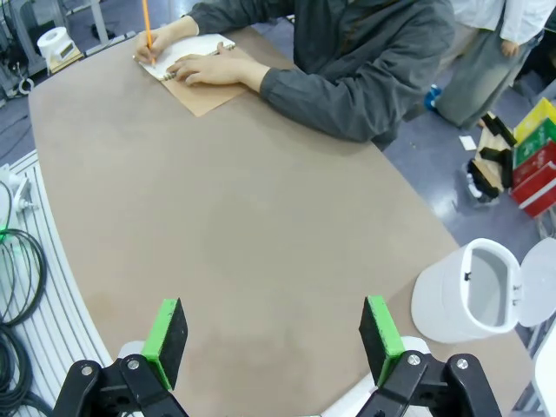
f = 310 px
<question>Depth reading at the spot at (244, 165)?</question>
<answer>about 540 millimeters</answer>
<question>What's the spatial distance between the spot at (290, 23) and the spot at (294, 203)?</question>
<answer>about 2239 millimeters</answer>
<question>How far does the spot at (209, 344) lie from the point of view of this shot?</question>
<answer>about 411 millimeters</answer>
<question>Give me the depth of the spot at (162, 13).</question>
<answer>about 2128 millimeters</answer>
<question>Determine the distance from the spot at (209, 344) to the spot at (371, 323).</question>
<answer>about 350 millimeters</answer>
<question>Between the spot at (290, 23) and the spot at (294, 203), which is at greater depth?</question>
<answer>the spot at (290, 23)</answer>
